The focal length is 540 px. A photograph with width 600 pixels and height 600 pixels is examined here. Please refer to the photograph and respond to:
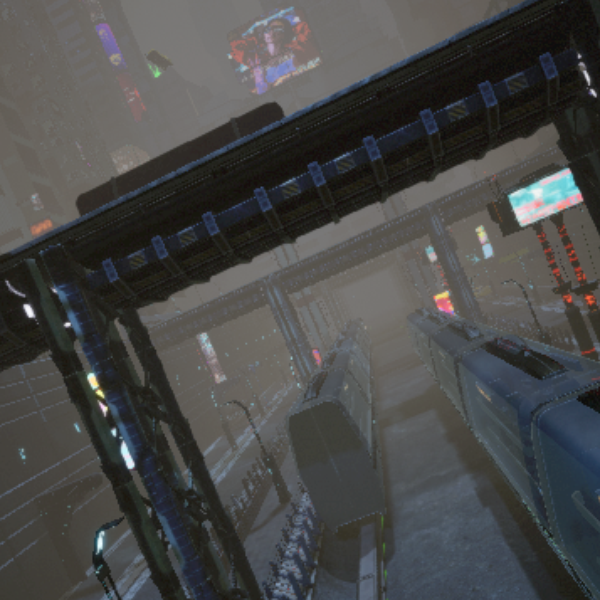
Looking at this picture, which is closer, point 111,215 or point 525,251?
point 111,215

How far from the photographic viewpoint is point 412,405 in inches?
1521

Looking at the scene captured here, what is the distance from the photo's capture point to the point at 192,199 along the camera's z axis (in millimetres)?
12481

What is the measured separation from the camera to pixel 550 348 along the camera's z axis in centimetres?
2670

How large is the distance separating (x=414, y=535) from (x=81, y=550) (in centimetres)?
1967

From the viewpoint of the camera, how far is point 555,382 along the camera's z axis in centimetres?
1332

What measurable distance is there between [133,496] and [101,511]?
2234 cm

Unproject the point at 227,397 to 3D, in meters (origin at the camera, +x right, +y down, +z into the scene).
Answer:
(-8.38, 11.48, 62.26)

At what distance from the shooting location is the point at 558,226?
20.1 meters

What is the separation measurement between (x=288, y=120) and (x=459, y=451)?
20007mm

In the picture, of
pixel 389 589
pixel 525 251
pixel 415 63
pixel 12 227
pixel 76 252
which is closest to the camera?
pixel 415 63

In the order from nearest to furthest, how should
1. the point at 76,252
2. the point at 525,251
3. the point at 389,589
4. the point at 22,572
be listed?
the point at 76,252
the point at 389,589
the point at 22,572
the point at 525,251

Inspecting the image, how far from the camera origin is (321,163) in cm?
1280

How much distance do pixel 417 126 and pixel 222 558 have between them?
1733 cm

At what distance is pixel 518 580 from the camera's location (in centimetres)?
1451

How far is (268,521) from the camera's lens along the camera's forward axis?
24315 mm

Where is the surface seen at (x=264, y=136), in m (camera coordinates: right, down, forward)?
(-0.76, -3.55, 12.11)

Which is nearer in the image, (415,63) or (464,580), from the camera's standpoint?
(415,63)

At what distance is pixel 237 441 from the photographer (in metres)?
48.0

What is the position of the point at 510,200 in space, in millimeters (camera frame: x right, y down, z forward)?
(7963, -3704, 20470)

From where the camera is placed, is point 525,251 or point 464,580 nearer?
point 464,580

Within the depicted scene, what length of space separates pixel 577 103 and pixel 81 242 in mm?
12116

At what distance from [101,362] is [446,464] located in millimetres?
17988
